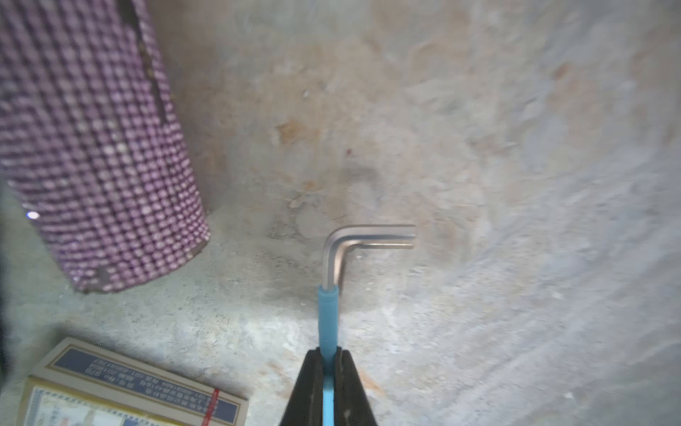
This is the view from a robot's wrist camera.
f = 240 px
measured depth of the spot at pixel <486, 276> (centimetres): 10.6
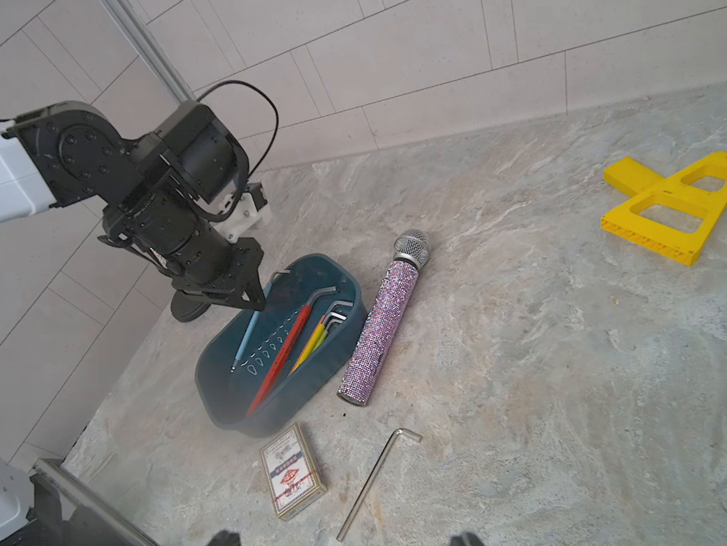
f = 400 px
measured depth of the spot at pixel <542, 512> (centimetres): 32.4
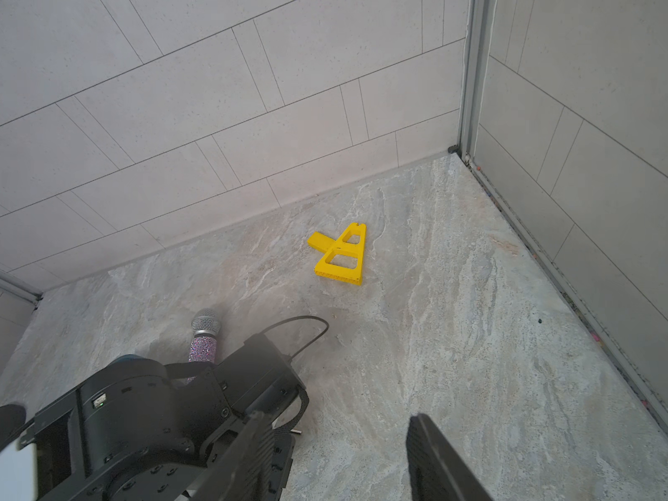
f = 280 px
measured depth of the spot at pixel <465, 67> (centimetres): 53.7
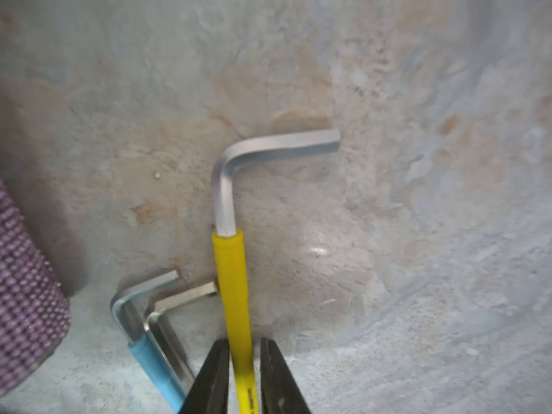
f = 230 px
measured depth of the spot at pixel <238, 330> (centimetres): 7.7
